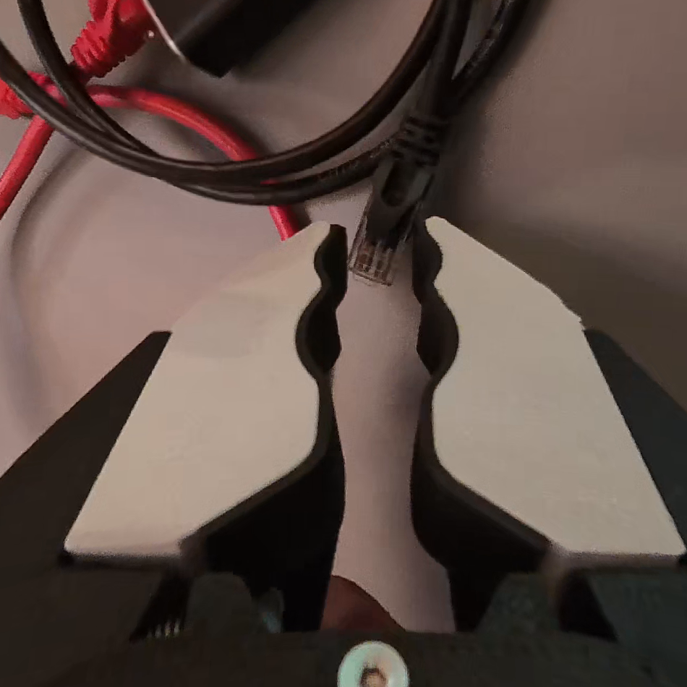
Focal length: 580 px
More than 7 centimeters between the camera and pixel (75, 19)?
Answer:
yes
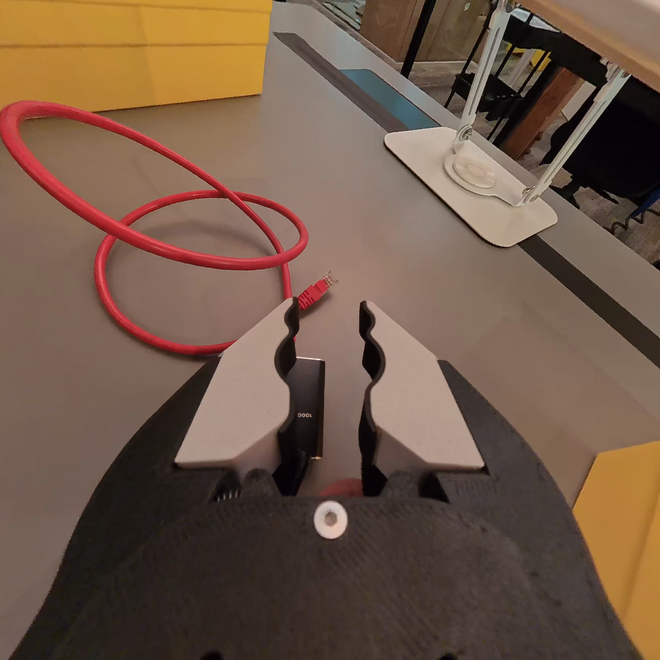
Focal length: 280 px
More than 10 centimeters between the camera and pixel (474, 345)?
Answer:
yes
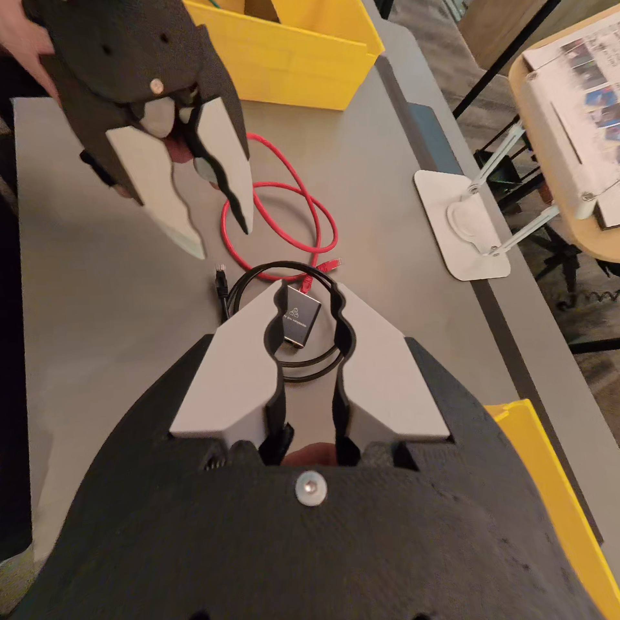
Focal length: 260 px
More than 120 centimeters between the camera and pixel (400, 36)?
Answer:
no
